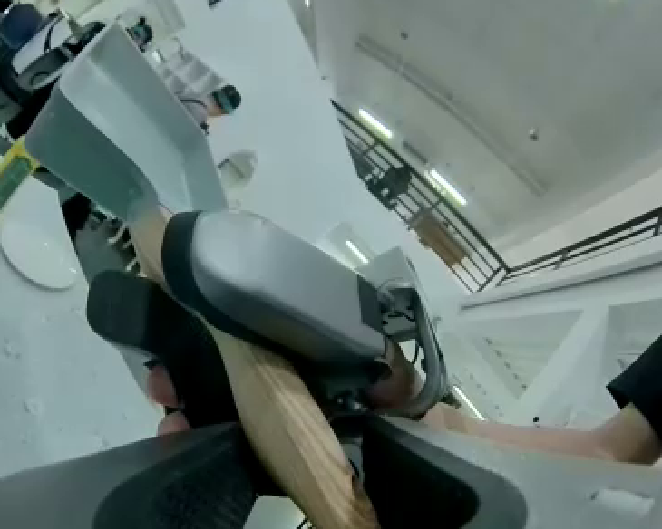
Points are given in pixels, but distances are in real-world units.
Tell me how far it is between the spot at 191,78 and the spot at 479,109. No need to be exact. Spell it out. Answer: Five hundred fourteen centimetres
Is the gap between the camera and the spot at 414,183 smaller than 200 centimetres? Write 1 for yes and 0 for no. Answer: 0
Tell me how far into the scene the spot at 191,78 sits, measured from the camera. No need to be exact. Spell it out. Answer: Two hundred fifty-nine centimetres
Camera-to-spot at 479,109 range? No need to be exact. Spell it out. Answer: Four hundred eighty-two centimetres
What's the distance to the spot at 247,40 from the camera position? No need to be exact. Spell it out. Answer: Two hundred ninety-five centimetres
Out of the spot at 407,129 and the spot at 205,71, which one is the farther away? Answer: The spot at 407,129
